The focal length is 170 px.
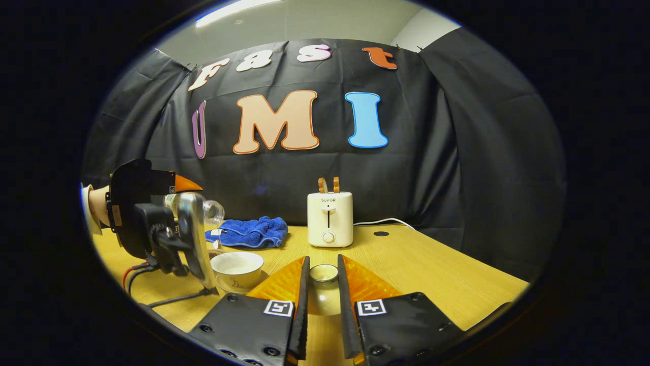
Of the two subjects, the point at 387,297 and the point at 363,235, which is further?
the point at 363,235

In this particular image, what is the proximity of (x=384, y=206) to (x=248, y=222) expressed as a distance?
1.808 ft

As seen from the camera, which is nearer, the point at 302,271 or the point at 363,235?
the point at 302,271

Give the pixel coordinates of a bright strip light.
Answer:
[231,9]

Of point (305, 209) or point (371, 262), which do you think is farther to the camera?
point (305, 209)

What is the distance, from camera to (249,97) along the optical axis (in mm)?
641

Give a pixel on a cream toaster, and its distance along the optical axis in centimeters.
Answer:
[329, 218], 43.6 centimeters

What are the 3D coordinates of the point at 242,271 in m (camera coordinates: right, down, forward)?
(-0.122, 0.140, 0.187)

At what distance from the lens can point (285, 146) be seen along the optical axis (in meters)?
0.668

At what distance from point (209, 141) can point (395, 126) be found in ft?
2.983

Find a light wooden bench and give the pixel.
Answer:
(457, 274)

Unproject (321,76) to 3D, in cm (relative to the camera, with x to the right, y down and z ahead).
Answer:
(-2.5, -64.6, 66.3)

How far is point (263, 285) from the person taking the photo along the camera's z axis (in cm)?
8.5

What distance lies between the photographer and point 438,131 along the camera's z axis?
0.579 m

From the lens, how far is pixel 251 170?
2.218 ft

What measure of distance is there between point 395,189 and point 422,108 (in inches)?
18.89

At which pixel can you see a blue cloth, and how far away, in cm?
[248,232], 44.8 cm

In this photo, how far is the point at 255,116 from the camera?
0.648 meters

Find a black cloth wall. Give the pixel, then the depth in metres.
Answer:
[407, 168], 0.635 metres

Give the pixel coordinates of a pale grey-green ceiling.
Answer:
(325, 18)

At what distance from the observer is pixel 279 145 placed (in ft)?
2.199

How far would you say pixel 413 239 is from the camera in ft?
1.459

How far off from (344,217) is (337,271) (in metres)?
0.320
